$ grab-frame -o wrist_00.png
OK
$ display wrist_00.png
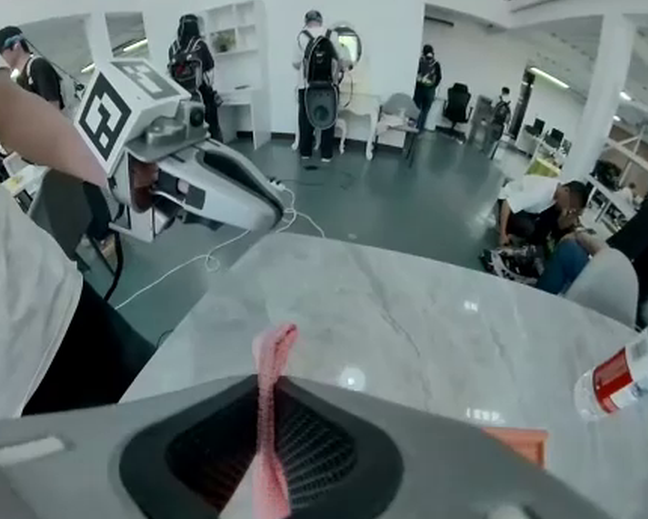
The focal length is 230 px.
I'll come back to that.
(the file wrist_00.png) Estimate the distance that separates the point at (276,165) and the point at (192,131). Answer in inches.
95.2
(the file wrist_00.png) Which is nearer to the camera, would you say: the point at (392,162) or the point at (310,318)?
point at (310,318)
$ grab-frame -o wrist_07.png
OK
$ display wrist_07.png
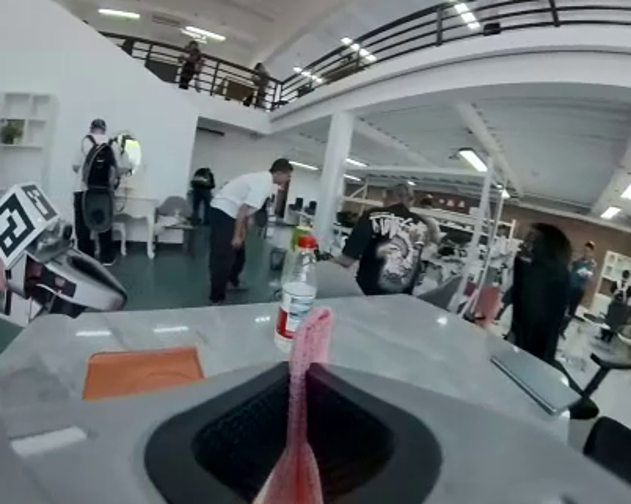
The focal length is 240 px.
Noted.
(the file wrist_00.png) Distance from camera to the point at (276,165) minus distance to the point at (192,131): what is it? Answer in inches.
86.7
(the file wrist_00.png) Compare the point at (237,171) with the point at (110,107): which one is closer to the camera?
point at (110,107)
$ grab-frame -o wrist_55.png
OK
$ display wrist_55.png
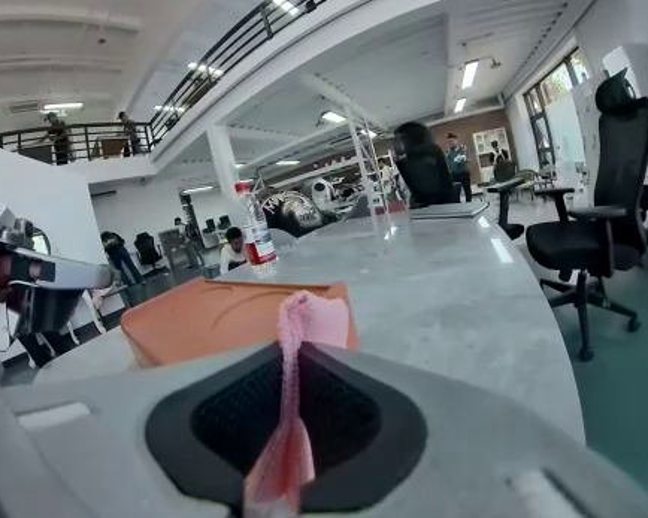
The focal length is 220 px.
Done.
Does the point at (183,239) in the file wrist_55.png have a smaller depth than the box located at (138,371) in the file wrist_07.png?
nope
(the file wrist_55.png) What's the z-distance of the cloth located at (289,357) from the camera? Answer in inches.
4.0
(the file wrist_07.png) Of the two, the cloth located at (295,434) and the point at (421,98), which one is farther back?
point at (421,98)
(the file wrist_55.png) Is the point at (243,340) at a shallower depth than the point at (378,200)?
yep
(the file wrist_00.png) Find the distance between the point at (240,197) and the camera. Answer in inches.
6.5
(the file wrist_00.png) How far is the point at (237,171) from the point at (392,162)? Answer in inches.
112.7
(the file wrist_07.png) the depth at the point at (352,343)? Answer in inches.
20.6
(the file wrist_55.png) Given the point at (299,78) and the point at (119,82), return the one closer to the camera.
point at (299,78)
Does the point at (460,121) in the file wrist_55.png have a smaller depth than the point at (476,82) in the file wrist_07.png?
nope
